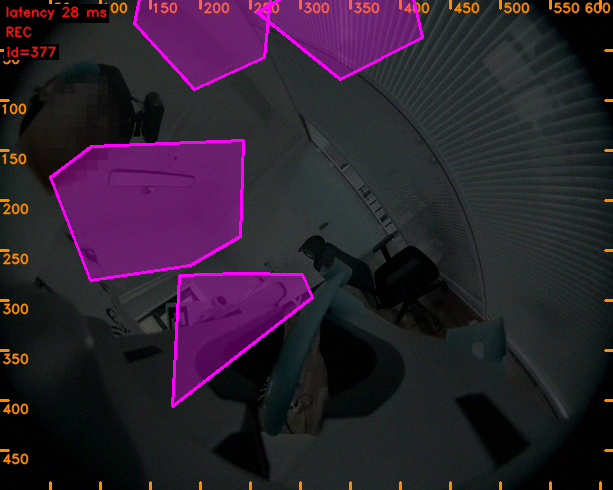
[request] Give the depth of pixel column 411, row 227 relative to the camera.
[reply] Roughly 1.17 meters.
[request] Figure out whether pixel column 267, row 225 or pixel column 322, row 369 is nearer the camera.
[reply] It looks like pixel column 322, row 369 is nearer.
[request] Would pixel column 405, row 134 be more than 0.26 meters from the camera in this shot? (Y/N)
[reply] Y
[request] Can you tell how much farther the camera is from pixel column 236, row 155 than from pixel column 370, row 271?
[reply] by 1.48 meters
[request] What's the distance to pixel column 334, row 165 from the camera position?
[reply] I'd estimate 2.43 meters.
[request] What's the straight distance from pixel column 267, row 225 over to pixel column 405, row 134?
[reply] Straight line: 2.75 meters.
